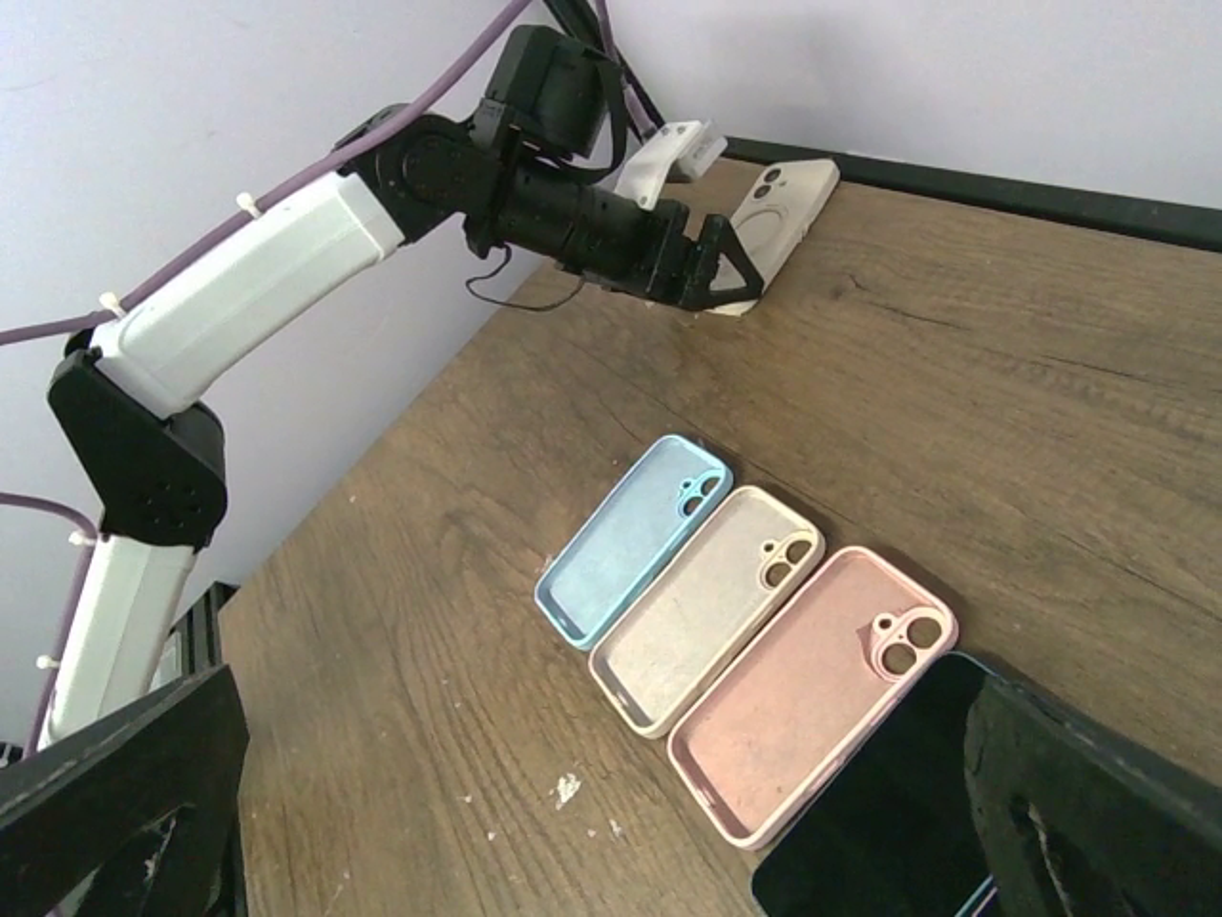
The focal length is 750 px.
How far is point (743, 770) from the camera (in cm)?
36.9
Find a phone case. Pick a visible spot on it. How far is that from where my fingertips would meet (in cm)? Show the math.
Where the fingertips would meet: at (619, 727), depth ≈ 9.5 cm
Phone case: at (821, 677), depth ≈ 37.0 cm
Ahead = object depth − fingertip depth = 37.0 − 9.5 = 27.5 cm
Right of the fingertips ≈ 10.5 cm
Down from the fingertips ≈ 7.5 cm
Distance = √(ahead² + right² + down²) = √(27.5² + 10.5² + 7.5²) = 30.4 cm
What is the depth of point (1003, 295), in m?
0.438
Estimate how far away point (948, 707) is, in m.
0.326
